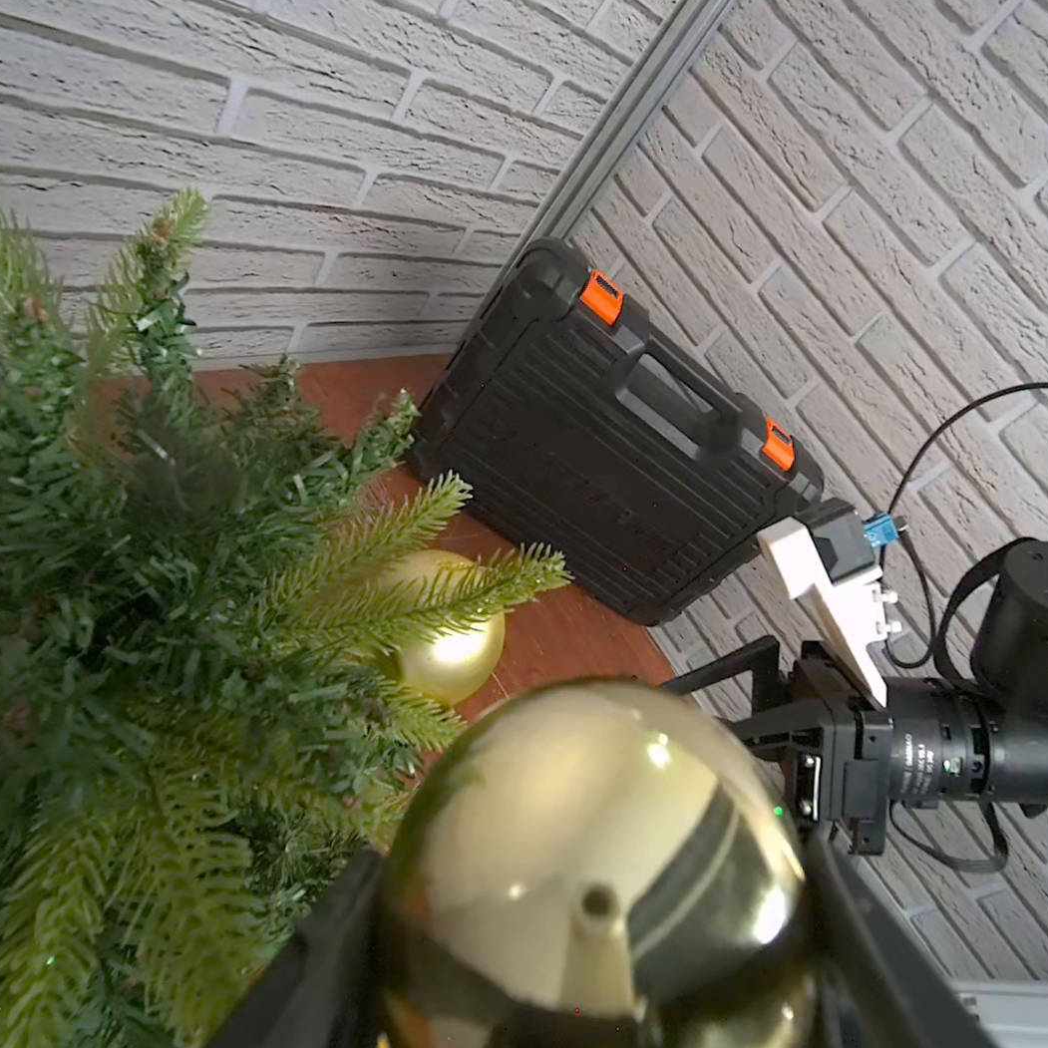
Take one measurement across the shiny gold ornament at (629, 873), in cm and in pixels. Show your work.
Real size: about 4.9 cm
Edges: (386, 873), (802, 873)
Size in pixels = 802 - 386 = 416 px
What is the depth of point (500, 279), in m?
0.884
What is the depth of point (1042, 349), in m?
0.617
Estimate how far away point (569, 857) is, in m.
0.073
